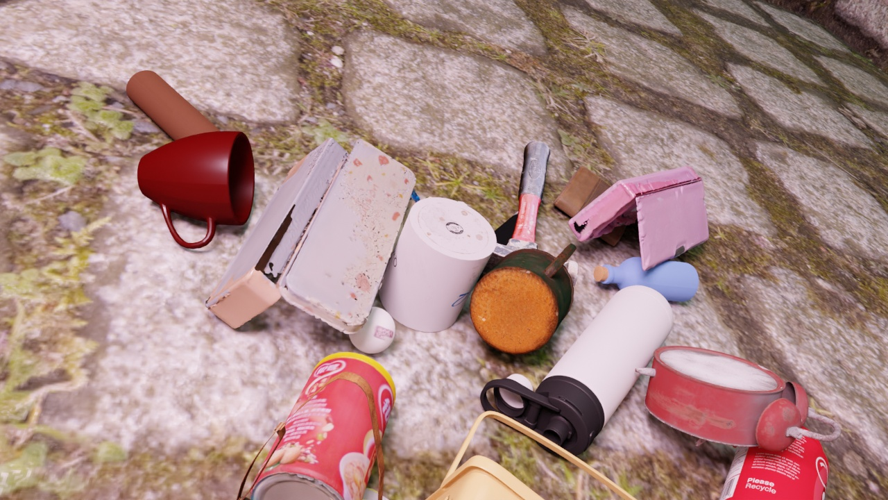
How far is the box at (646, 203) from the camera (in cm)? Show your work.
Opposite edges: (577, 239), (702, 182)
Actual size across the line of sight ≈ 17.0 cm
Size in the image = √((702 − 577)² + (239 − 182)²) = 137 px
Focal length ≈ 640 px
Depth = focal length × actual size / size in the image = 640 × 17.0 / 137 = 79.4 cm
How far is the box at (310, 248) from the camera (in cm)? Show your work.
Opposite edges: (360, 140), (241, 325)
Actual size across the line of sight ≈ 20.1 cm
Size in the image = √((360 − 241)² + (325 − 140)²) = 220 px
Depth = focal length × actual size / size in the image = 640 × 20.1 / 220 = 58.5 cm
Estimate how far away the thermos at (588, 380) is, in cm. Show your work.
Opposite edges: (484, 410), (655, 290)
Actual size across the line of sight ≈ 20.0 cm
Size in the image = √((655 − 484)² + (410 − 290)²) = 209 px
Depth = focal length × actual size / size in the image = 640 × 20.0 / 209 = 61.2 cm
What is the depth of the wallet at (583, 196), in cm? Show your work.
Opposite edges: (565, 186), (625, 229)
Actual size across the line of sight ≈ 10.0 cm
Size in the image = √((625 − 565)² + (229 − 186)²) = 74 px
Depth = focal length × actual size / size in the image = 640 × 10.0 / 74 = 86.5 cm
